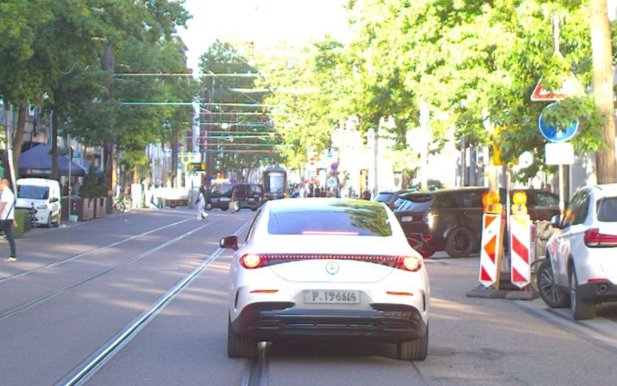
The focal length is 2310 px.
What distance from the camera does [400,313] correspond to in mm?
19831

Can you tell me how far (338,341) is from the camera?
2010cm

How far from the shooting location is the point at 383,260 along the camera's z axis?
19854mm

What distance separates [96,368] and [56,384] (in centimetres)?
172

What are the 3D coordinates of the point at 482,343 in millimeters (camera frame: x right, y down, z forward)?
(1776, 1534, 23612)

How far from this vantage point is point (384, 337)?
19.9 meters

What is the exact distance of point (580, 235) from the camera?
31.1m

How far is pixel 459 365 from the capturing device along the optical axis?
20.6 meters

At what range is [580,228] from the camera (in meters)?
31.6

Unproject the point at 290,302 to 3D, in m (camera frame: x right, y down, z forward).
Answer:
(-0.16, 0.93, 19.79)

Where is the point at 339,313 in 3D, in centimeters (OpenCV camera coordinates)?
(27, 103, 1982)

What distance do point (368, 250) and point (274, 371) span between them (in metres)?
1.33

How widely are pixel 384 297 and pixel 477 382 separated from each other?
131cm

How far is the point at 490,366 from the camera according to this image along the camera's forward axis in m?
20.8

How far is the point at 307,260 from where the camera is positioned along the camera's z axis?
1989 cm
